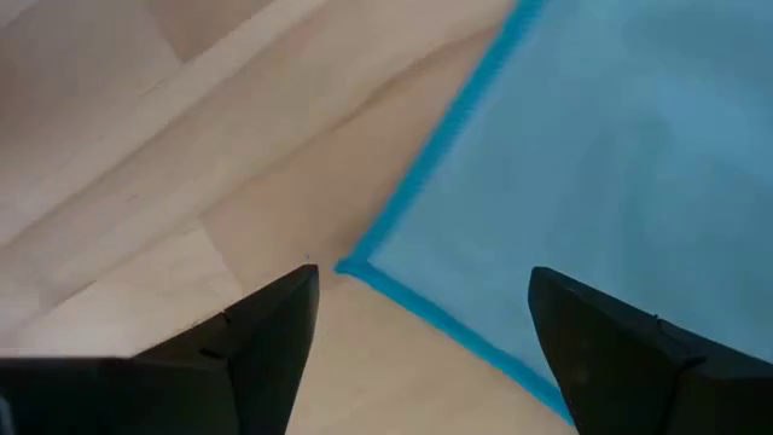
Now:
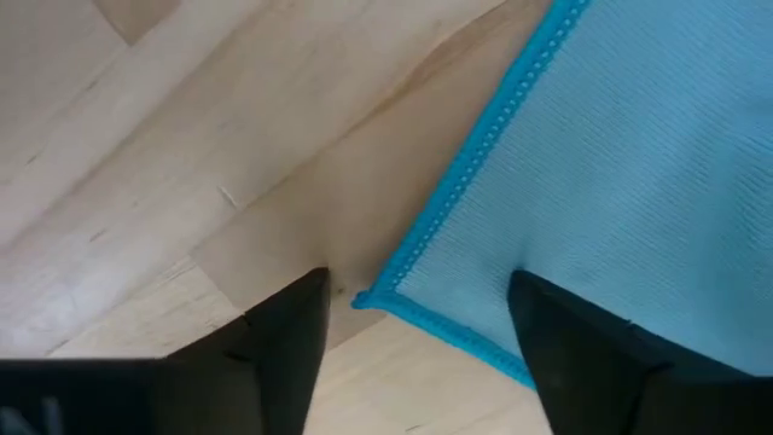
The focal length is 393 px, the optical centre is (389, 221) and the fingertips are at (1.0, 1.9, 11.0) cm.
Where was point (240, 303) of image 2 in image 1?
[232, 263]
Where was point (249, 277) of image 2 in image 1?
[244, 241]
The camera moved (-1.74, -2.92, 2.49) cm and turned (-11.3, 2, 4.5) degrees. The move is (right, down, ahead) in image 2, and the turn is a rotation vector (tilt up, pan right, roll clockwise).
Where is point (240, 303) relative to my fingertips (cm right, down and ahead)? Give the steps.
Match in image 1: (232, 263)
Lens distortion: small
Corrected for the turn = (232, 263) rotated by (11.3, -2, -4.5) degrees = (217, 198)
Disparity in y = 198 - 303 = -105 px
Pixels from centre = 198 - 221 = -23 px
Depth = (focal length * move down - pixels from centre * move ahead) / disparity = (393 * (-2.92) - (-23) * 2.49) / (-105) = (-1147.56 - (-57.27)) / (-105) = -1090.29 / (-105) = 10.4 cm
Right of the camera = (x - centre x) * depth / focal length = (240 - 389) * 10.4 / 393 = -3.9 cm
Down from the camera = (y - centre y) * depth / focal length = (303 - 221) * 10.4 / 393 = 2.2 cm
From the fingertips = (right, down, depth) - fingertips = (-3.9, 2.2, 10.4) - (1.0, 1.9, 11.0) = (-4.9, 0.3, -0.6) cm
If I closed now, would that point be between the fingertips? maybe
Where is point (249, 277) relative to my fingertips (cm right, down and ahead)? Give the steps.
Match in image 1: (244, 241)
Lens distortion: small
Corrected for the turn = (244, 241) rotated by (11.3, -2, -4.5) degrees = (226, 175)
Disparity in y = 175 - 277 = -102 px
Pixels from centre = 175 - 221 = -46 px
Depth = (focal length * move down - pixels from centre * move ahead) / disparity = (393 * (-2.92) - (-46) * 2.49) / (-102) = (-1147.56 - (-114.54)) / (-102) = -1033.02 / (-102) = 10.1 cm
Right of the camera = (x - centre x) * depth / focal length = (249 - 389) * 10.1 / 393 = -3.6 cm
Down from the camera = (y - centre y) * depth / focal length = (277 - 221) * 10.1 / 393 = 1.4 cm
From the fingertips = (right, down, depth) - fingertips = (-3.6, 1.4, 10.1) - (1.0, 1.9, 11.0) = (-4.6, -0.5, -0.9) cm
If I closed now, would that point be between the fingertips? maybe
